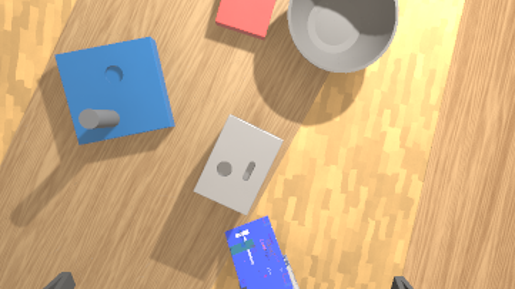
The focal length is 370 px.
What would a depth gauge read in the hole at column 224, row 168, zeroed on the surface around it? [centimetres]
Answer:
0.8 cm
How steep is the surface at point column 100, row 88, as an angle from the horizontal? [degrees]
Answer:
1°
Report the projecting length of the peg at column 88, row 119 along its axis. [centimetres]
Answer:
5.4 cm
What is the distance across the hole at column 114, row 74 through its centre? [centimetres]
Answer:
1.8 cm
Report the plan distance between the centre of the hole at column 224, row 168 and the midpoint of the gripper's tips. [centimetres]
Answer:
1.9 cm
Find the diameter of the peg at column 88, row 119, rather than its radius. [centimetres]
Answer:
1.8 cm
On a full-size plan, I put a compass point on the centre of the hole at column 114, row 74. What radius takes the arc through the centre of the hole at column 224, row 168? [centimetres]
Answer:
14.6 cm
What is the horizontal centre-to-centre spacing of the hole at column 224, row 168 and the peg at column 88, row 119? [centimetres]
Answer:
12.7 cm
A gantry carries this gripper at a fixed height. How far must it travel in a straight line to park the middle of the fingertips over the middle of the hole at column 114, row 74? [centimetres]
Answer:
15.8 cm
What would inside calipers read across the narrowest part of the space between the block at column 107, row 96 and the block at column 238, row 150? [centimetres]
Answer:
5.0 cm
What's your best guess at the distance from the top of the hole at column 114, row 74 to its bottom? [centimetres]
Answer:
0.4 cm
